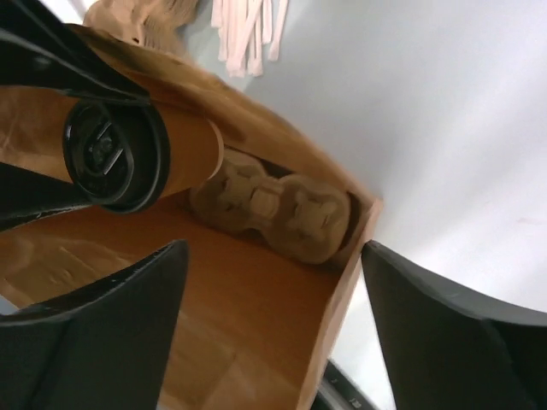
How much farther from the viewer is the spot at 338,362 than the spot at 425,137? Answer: 6.5 centimeters.
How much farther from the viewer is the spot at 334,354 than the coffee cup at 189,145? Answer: 21.4 centimeters.
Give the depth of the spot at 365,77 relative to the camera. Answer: 41.3 centimeters.
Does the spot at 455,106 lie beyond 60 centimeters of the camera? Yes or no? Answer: No.
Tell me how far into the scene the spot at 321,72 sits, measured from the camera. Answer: 43.0 centimeters.
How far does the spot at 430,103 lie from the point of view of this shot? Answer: 39.2 centimeters.
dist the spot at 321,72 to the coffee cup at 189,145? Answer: 25.3 centimeters.
